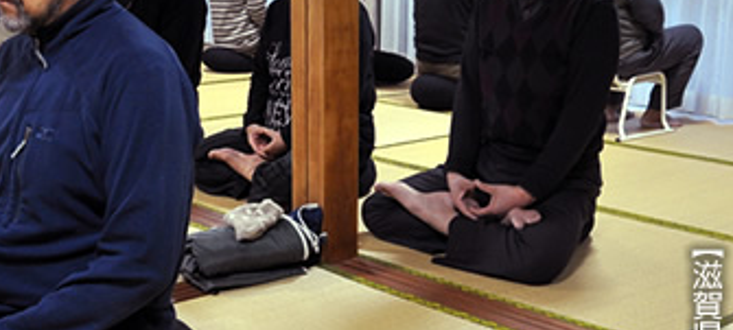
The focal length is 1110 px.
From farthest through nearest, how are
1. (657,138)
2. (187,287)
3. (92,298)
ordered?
(657,138), (187,287), (92,298)

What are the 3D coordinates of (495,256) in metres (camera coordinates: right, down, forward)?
(0.35, 0.25, 3.05)

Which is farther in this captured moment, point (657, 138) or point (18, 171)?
point (657, 138)

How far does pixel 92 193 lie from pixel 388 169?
269 cm

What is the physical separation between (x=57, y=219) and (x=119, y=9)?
1.20ft

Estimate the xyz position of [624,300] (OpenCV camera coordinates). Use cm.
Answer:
(66, 35, 289)

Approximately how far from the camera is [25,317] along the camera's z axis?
1725 mm

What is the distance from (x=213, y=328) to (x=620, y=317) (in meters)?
1.00

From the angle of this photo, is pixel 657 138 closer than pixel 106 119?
No

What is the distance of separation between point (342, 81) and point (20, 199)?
147cm

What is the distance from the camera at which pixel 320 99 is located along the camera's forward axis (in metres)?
3.14

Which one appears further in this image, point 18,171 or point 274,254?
point 274,254

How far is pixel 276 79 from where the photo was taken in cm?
381

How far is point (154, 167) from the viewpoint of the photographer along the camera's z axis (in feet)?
5.60

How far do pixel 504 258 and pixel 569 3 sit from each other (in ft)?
2.40

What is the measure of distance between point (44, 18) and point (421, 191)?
187cm

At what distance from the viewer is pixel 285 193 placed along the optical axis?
3.70m

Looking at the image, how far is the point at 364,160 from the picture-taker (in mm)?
3867

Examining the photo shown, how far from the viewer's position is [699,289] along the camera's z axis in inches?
120

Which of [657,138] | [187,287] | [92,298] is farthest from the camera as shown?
[657,138]

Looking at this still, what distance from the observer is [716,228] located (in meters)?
3.61

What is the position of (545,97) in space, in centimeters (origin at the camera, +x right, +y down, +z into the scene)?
(51, -19, 315)

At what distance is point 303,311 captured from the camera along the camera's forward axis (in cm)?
277
